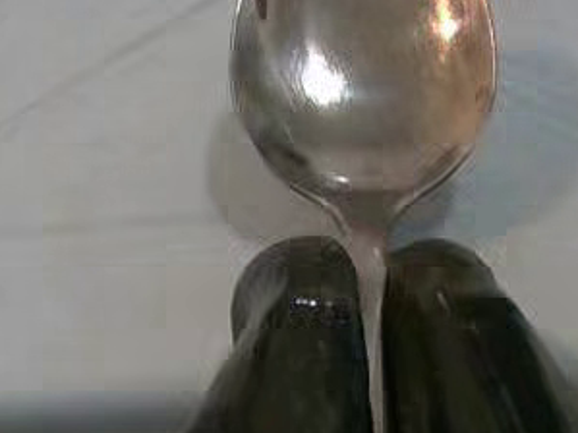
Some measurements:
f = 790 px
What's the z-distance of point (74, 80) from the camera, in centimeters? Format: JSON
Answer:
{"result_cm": 17.0}
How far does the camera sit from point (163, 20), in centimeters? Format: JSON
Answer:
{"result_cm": 18.5}
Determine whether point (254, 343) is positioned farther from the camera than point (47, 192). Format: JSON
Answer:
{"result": false}
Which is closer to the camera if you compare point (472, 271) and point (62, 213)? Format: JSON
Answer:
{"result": "point (472, 271)"}
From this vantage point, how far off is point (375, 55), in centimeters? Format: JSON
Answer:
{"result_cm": 12.1}
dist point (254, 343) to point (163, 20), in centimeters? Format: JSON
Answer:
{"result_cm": 12.6}
